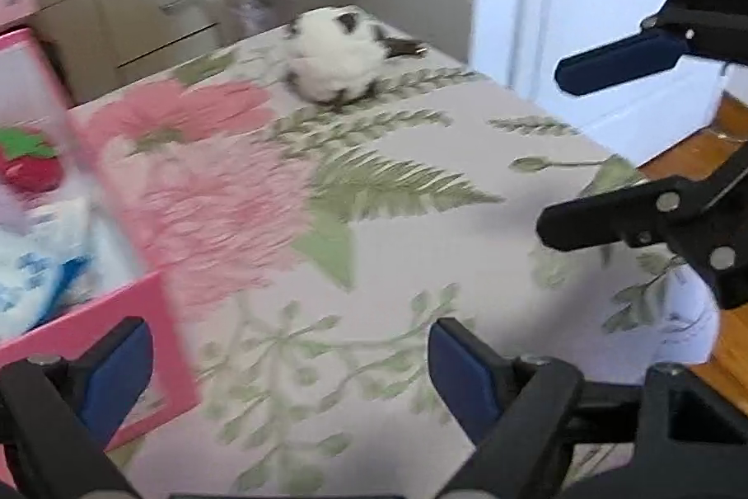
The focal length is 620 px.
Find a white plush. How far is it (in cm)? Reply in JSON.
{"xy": [343, 58], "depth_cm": 46.3}
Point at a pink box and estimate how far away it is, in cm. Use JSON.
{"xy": [173, 364], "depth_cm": 27.3}
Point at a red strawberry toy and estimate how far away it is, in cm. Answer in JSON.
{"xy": [22, 162], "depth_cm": 42.1}
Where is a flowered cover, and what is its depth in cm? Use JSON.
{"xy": [357, 202], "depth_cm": 41.4}
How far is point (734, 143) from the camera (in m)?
1.338
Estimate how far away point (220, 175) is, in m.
0.446
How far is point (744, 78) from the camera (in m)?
1.281
